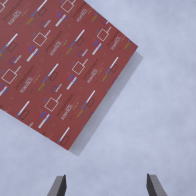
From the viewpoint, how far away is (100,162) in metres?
0.214

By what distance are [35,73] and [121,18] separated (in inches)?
5.34

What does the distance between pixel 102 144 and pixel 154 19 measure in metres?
0.192

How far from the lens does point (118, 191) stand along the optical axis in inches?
8.57

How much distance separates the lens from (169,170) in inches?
9.31

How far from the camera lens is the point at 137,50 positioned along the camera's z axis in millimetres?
233

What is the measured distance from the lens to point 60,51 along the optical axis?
19.7cm

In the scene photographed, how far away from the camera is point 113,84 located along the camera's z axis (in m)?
0.223

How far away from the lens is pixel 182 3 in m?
0.254

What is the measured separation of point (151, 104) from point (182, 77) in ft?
0.215

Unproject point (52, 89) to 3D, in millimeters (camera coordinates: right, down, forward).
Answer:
(-51, -10, 193)

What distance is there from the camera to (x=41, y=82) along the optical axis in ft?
0.625

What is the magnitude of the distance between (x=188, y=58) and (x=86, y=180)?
0.228m

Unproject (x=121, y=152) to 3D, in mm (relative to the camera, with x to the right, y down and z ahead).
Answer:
(32, 73, 221)

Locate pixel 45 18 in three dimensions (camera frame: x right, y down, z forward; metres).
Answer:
(-0.060, -0.091, 0.194)

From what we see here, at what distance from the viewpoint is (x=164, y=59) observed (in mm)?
243
